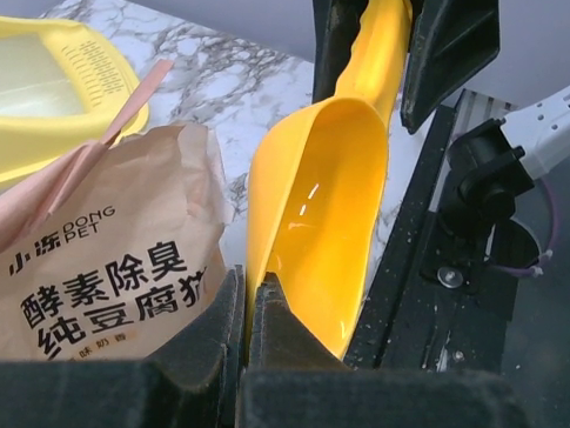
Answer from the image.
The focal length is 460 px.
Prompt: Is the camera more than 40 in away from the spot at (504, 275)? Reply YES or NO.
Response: NO.

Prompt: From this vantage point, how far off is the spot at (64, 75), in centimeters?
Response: About 64.0 cm.

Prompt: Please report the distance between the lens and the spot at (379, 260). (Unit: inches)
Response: About 22.2 in.

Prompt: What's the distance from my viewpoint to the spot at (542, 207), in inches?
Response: About 25.7 in.

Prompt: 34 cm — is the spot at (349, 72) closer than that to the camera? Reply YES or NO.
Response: YES.

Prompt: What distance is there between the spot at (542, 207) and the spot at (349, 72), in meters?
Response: About 0.551 m.

